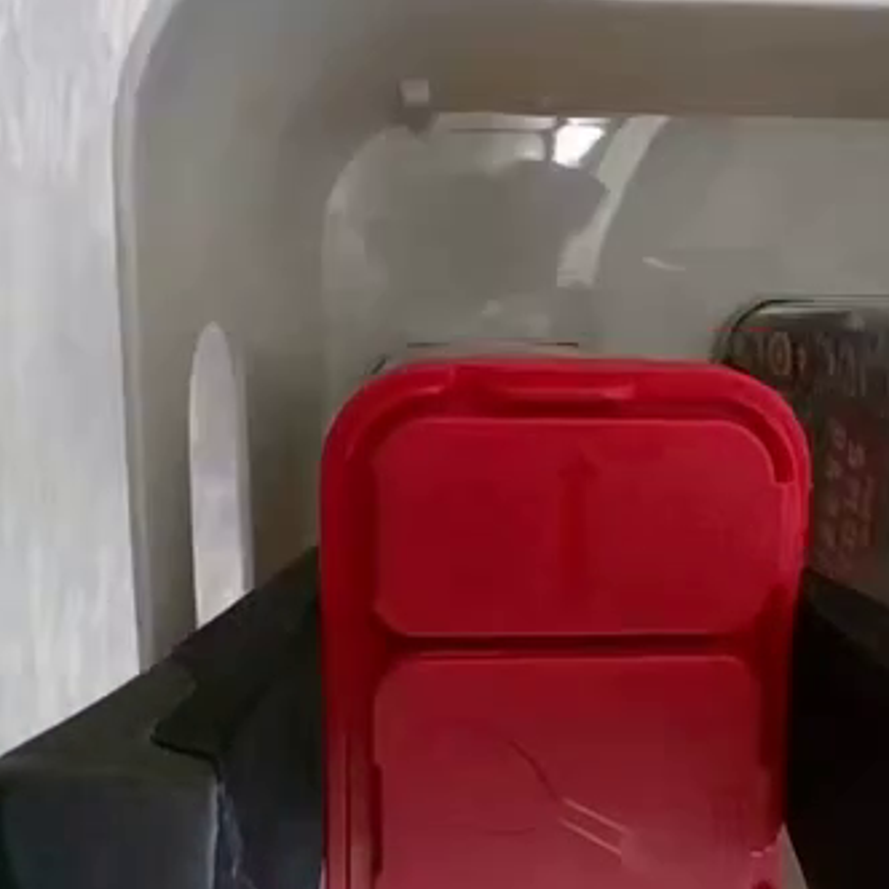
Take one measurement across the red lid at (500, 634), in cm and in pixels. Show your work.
Actual size ≈ 4.3 cm
Opposite edges: (325, 634), (788, 634)
Size in the image = 788 - 325 = 463 px
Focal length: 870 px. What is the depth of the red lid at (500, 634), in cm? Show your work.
Depth = focal length · actual size / size in the image = 870 · 4.3 / 463 = 8.1 cm
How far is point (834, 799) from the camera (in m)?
0.080
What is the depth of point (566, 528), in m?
0.077
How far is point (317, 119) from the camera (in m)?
0.148
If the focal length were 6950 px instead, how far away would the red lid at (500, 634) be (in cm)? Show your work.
Depth = focal length · actual size / size in the image = 6950 · 4.3 / 463 = 64.5 cm
